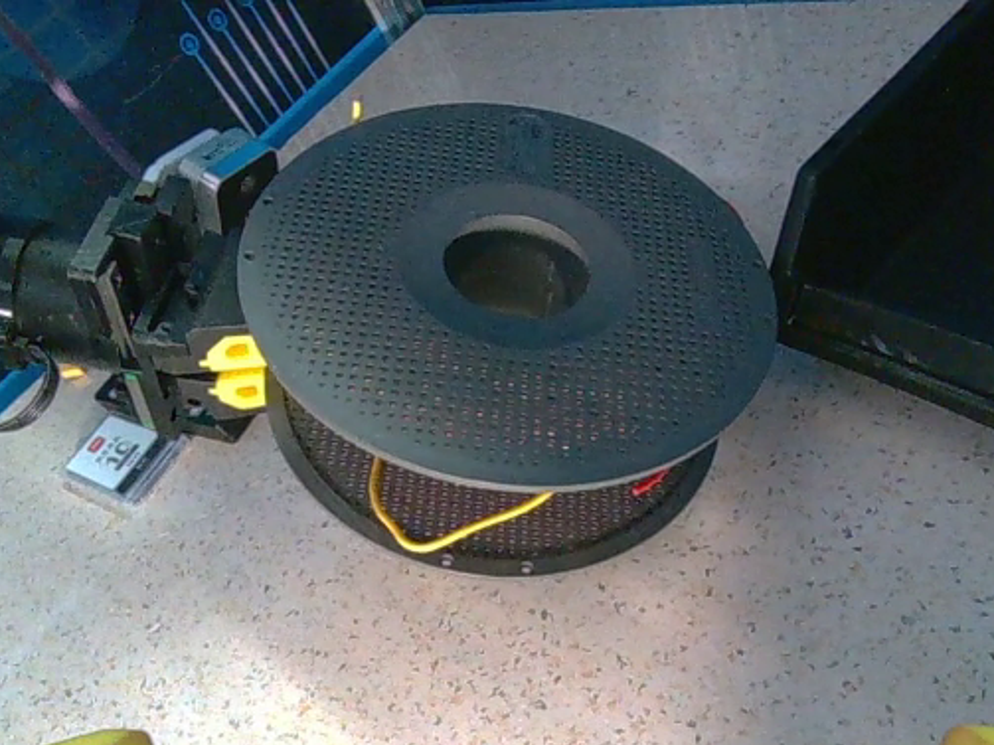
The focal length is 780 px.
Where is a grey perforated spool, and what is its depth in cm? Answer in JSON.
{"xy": [562, 376], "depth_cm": 23.6}
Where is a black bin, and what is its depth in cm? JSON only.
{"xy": [961, 248], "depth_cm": 34.7}
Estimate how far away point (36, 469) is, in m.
0.54
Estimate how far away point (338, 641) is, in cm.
35.6
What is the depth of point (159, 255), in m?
0.30
